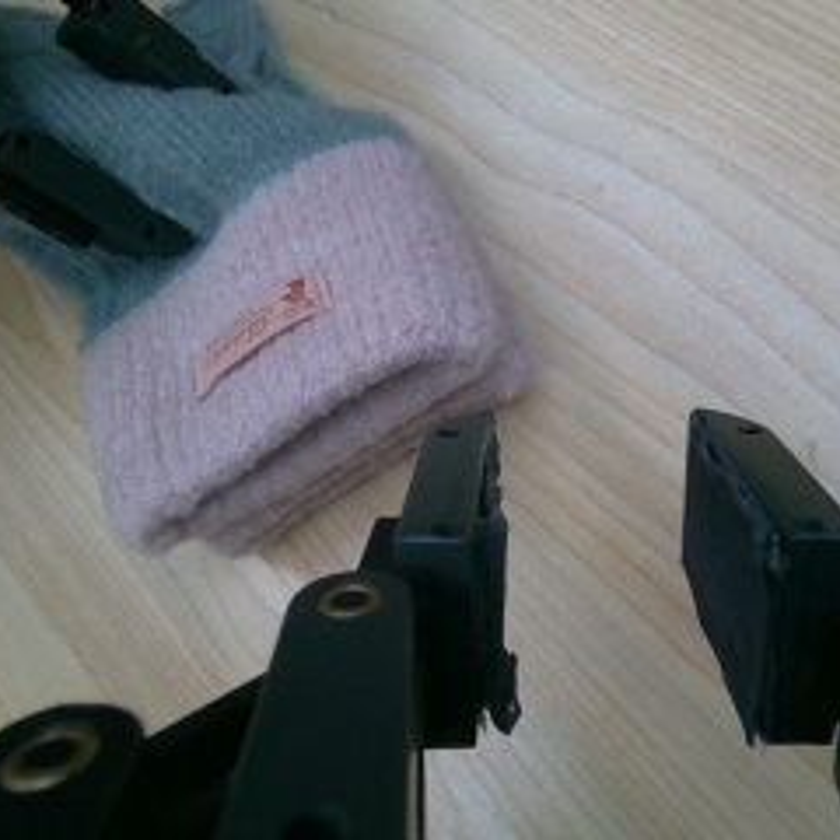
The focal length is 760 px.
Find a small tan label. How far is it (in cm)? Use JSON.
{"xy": [299, 299], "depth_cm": 15.0}
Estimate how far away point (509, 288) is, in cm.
17.3
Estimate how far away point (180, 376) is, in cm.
15.4
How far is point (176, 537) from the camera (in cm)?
14.9
